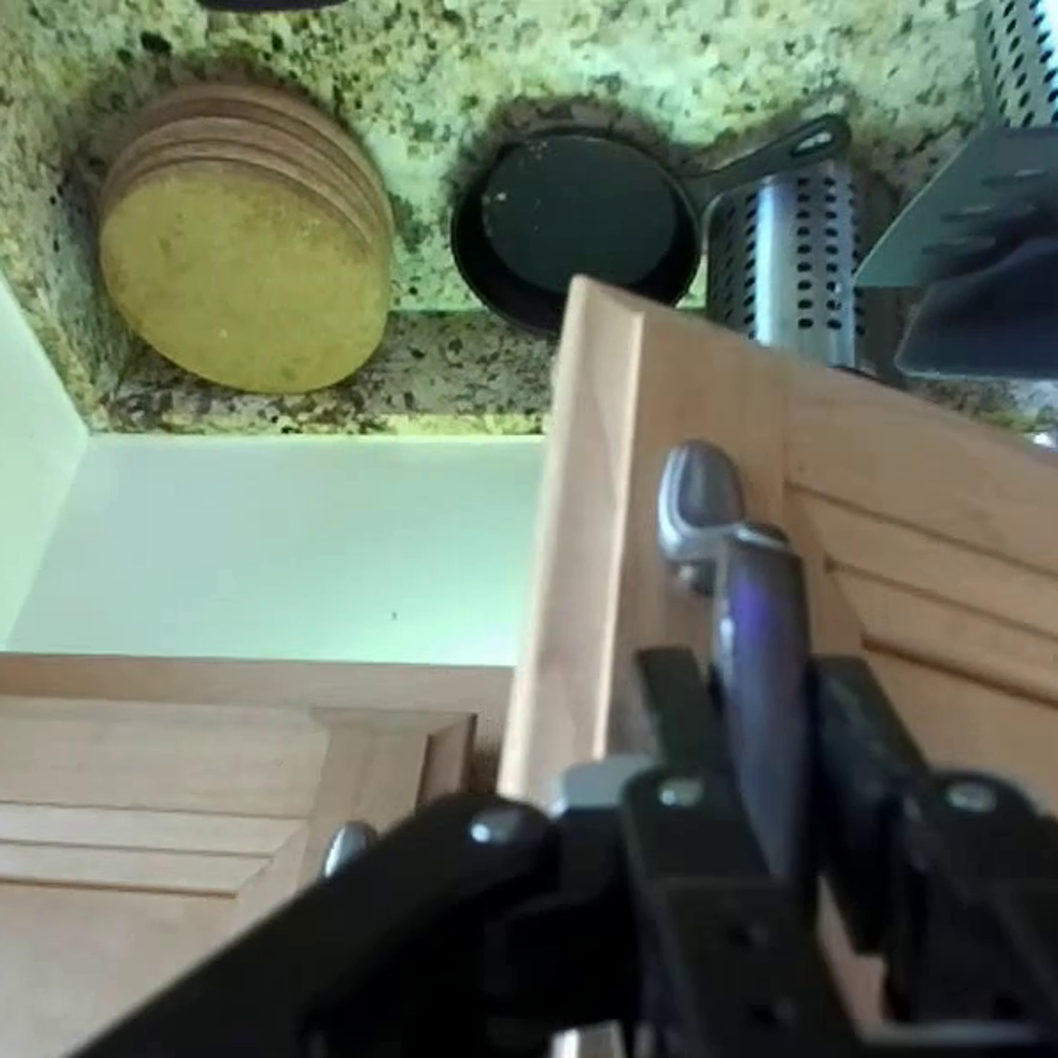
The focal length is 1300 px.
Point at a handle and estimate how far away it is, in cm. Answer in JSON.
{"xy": [818, 138], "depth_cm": 75.0}
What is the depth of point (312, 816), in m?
0.345
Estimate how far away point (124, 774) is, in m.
0.361
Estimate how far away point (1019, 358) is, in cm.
52.3
